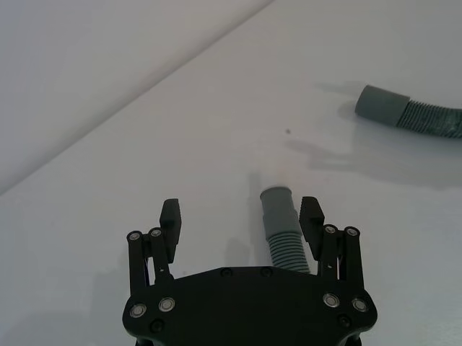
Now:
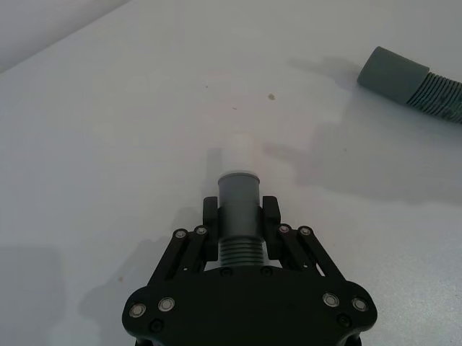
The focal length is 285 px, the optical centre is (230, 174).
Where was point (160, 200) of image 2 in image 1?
[210, 215]
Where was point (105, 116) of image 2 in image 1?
[164, 158]
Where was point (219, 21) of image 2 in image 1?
[242, 79]
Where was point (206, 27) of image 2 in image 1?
[233, 84]
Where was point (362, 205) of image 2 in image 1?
[367, 206]
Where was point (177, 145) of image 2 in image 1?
[219, 174]
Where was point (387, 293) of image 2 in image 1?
[393, 272]
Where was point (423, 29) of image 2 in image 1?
[408, 66]
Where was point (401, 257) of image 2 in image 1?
[402, 244]
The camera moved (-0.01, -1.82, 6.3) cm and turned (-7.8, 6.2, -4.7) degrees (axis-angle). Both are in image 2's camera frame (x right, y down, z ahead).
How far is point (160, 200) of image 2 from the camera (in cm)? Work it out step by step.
Same point in image 1: (210, 215)
Lens distortion: small
Without the rotation = (210, 215) rotated by (7.8, -6.2, 4.7) degrees = (177, 173)
Parallax in y = 173 - 200 = -27 px
Pixels from centre = 173 - 174 = -1 px
Depth = (focal length * move down - pixels from centre * move ahead) / parallax = (285 * (-1.82) - (-1) * 6.3) / (-27) = (-518.7 - (-6.3)) / (-27) = -512.4 / (-27) = 19.0 cm
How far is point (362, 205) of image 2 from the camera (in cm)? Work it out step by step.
Same point in image 1: (367, 206)
Lens distortion: small
Without the rotation = (367, 206) rotated by (7.8, -6.2, 4.7) degrees = (329, 176)
Parallax in x = 329 - 362 = -33 px
Pixels from centre = 329 - 230 = 99 px
Depth = (focal length * move right - pixels from centre * move ahead) / parallax = (285 * (-0.01) - 99 * 6.3) / (-33) = (-2.85 - 623.7) / (-33) = -626.55 / (-33) = 19.0 cm
